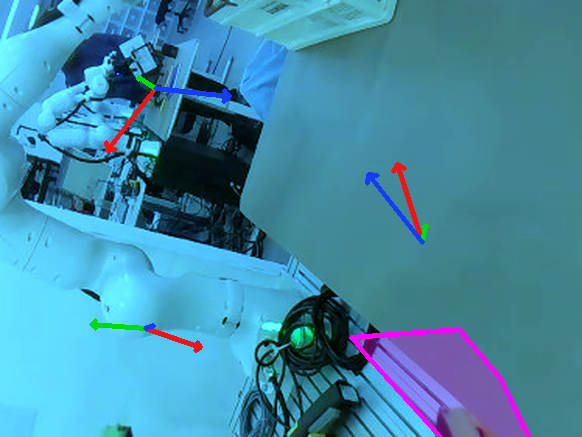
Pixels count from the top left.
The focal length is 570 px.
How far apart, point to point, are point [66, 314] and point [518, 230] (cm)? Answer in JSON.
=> {"answer_cm": 107.9}
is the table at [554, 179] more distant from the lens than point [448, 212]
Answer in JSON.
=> {"answer": false}
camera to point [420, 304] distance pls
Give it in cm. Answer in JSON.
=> {"answer_cm": 67.4}
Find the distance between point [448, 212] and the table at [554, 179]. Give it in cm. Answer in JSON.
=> {"answer_cm": 17.2}
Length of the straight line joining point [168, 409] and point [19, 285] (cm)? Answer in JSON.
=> {"answer_cm": 50.3}
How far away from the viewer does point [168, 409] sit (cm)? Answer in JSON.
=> {"answer_cm": 138.8}
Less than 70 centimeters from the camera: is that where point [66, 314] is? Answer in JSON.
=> {"answer": false}
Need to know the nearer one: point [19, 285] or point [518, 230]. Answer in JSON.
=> {"answer": "point [518, 230]"}
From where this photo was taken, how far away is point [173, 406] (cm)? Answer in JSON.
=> {"answer_cm": 139.2}
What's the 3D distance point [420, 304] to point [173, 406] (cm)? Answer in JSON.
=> {"answer_cm": 93.7}
